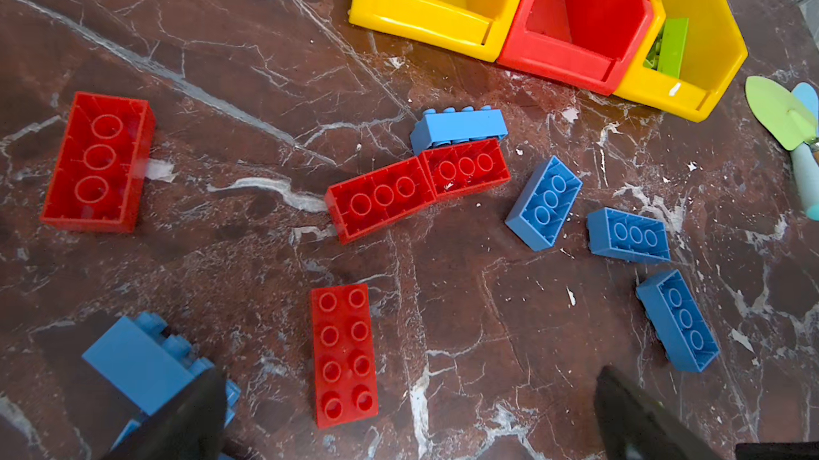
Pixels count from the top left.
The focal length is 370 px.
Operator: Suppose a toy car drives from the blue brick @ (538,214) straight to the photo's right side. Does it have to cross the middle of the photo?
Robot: no
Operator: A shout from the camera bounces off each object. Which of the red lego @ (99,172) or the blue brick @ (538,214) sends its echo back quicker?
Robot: the red lego
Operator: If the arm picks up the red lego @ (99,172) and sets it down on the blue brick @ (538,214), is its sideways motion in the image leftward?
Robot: no
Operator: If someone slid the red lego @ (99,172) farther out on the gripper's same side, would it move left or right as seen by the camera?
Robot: left
